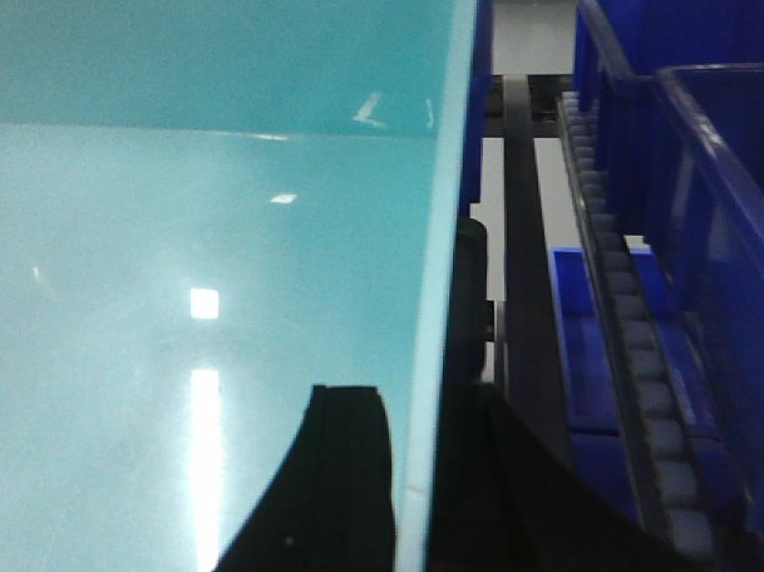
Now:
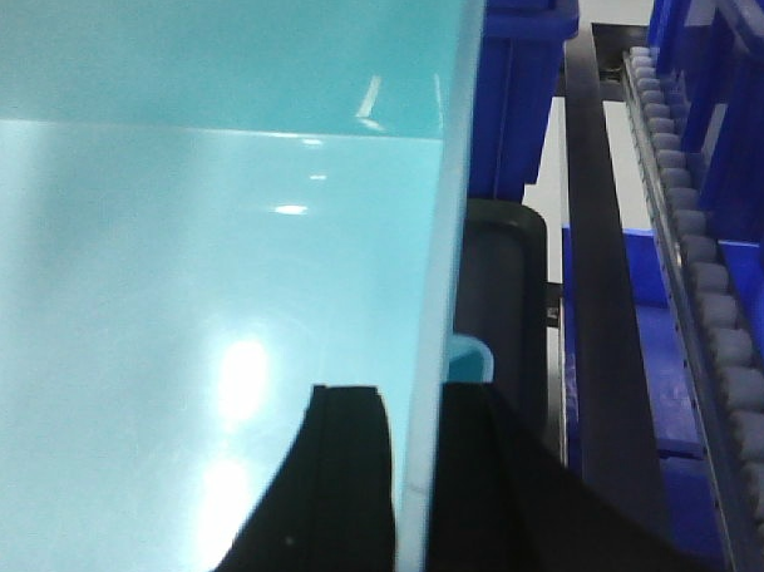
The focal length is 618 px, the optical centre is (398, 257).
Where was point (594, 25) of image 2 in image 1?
[529, 76]
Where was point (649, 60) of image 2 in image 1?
[576, 102]
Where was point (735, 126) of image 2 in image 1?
[619, 147]
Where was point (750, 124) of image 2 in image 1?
[629, 145]
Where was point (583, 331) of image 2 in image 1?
[513, 308]
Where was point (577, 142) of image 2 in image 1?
[511, 171]
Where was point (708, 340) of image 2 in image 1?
[614, 311]
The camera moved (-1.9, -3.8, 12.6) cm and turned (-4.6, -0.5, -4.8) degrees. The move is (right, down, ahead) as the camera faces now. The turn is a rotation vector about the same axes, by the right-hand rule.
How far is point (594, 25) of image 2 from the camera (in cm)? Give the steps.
Match in image 1: (529, 76)
Lens distortion: small
With the camera's turn undone = (529, 76) rotated by (4.6, 0.5, 4.8) degrees = (555, 33)
Shift in x = 555 − 594 = -39 px
Pixels from centre = 555 − 398 = 157 px
Depth = (focal length × move right − pixels from centre × move ahead) / shift = (618 × (-1.9) − 157 × 12.6) / (-39) = (-1174.2 − 1978.2) / (-39) = -3152.4 / (-39) = 80.8 cm
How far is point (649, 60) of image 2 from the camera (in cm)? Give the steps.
Match in image 1: (576, 102)
Lens distortion: small
With the camera's turn undone = (576, 102) rotated by (4.6, 0.5, 4.8) degrees = (601, 64)
Shift in x = 601 − 649 = -48 px
Pixels from centre = 601 − 398 = 203 px
Depth = (focal length × move right − pixels from centre × move ahead) / shift = (618 × (-1.9) − 203 × 12.6) / (-48) = (-1174.2 − 2557.8) / (-48) = -3732 / (-48) = 77.8 cm
